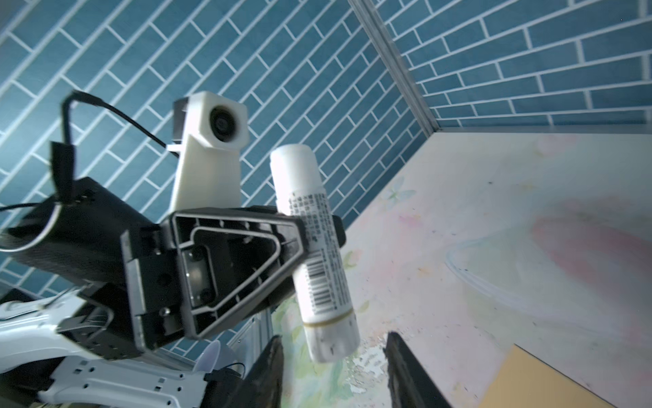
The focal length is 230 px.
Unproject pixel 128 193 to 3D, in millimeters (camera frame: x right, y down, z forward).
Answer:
(-473, -44, 534)

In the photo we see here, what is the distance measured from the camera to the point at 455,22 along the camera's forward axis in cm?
44.6

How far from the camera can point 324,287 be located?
101 mm

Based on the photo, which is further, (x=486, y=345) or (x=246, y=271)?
(x=486, y=345)

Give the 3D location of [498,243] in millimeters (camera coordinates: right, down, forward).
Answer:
(265, 44, 364)

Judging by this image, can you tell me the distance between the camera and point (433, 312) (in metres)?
0.366

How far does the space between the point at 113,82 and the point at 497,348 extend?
794 millimetres

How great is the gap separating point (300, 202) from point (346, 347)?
0.204 feet

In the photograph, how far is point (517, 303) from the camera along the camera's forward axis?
0.986 feet

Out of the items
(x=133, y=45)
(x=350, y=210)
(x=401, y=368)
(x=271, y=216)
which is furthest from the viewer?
(x=350, y=210)

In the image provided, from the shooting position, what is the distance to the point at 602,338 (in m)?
0.234

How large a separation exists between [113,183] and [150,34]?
308 millimetres

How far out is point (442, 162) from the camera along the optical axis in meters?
0.578

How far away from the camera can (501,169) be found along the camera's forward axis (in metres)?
0.446

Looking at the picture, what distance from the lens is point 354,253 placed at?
59.1 centimetres

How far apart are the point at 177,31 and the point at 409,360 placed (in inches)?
26.41

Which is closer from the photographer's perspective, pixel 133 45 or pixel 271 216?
pixel 271 216

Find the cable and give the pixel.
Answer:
(105, 105)
